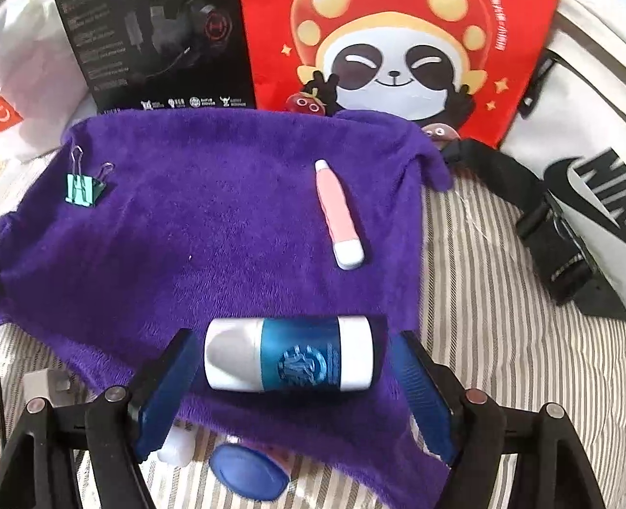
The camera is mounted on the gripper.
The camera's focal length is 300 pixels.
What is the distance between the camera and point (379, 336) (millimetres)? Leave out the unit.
142
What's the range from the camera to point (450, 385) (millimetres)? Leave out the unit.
73
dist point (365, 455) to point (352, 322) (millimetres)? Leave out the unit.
61
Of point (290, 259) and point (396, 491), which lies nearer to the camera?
point (396, 491)
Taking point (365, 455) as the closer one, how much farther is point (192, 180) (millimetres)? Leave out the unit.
115
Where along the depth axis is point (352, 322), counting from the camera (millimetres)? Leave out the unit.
133
